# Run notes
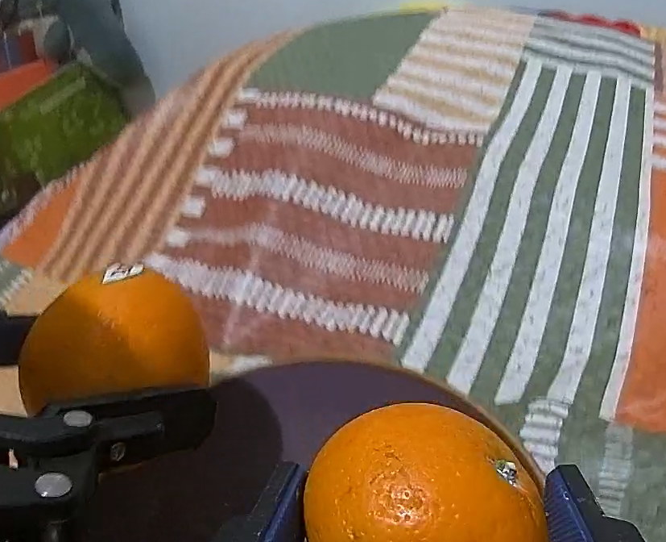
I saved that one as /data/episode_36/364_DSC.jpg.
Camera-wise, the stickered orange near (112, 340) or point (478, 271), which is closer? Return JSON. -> {"result": "stickered orange near (112, 340)"}
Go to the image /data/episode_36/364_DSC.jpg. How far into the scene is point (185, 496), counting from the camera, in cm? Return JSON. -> {"result_cm": 17.6}
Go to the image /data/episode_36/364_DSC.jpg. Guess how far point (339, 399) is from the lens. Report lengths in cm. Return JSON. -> {"result_cm": 18.6}
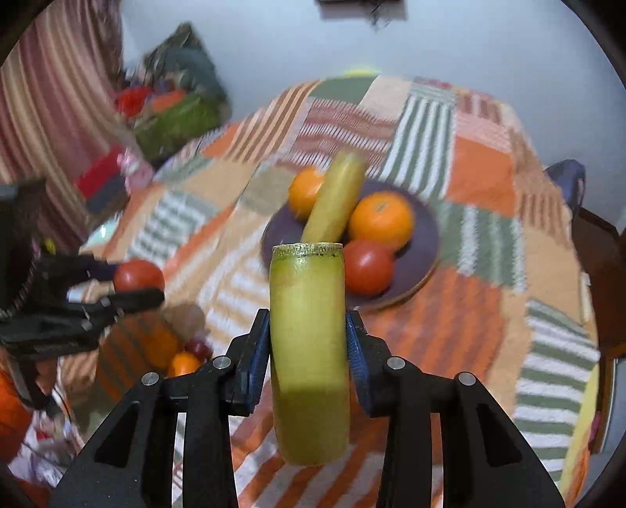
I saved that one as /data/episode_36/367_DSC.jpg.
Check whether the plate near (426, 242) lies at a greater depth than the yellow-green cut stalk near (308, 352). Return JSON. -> {"result": true}
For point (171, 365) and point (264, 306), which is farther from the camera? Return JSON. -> {"result": "point (264, 306)"}
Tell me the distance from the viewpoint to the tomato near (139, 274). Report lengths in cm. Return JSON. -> {"result_cm": 14.9}
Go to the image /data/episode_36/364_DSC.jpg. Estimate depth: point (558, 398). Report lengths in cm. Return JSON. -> {"result_cm": 18.3}
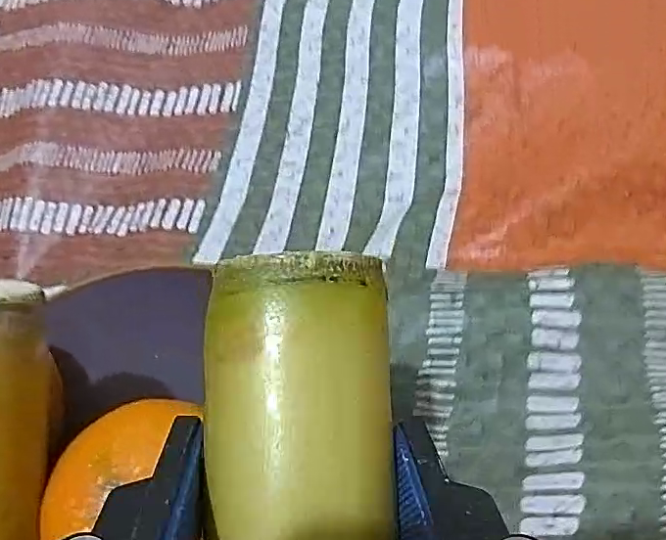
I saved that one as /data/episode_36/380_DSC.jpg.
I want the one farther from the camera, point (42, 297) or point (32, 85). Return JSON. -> {"result": "point (32, 85)"}
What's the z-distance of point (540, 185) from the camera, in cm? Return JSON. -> {"result_cm": 21.4}
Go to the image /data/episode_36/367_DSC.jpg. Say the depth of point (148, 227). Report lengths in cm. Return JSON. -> {"result_cm": 33.4}
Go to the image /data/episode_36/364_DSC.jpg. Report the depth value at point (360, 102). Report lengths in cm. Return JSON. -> {"result_cm": 33.7}
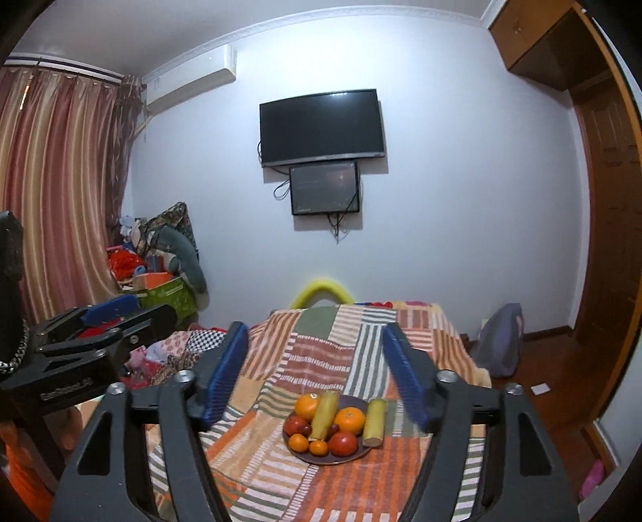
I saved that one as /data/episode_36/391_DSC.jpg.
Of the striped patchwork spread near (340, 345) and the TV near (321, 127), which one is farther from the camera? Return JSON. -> {"result": "TV"}
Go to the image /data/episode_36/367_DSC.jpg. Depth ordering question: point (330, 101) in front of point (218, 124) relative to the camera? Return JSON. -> {"result": true}
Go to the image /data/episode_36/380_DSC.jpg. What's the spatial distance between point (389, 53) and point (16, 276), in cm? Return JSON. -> {"result_cm": 20.4}
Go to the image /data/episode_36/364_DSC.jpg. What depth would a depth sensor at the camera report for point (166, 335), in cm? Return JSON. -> {"result_cm": 13.8}
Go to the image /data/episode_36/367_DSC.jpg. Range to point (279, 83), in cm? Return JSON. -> {"result_cm": 111.5}
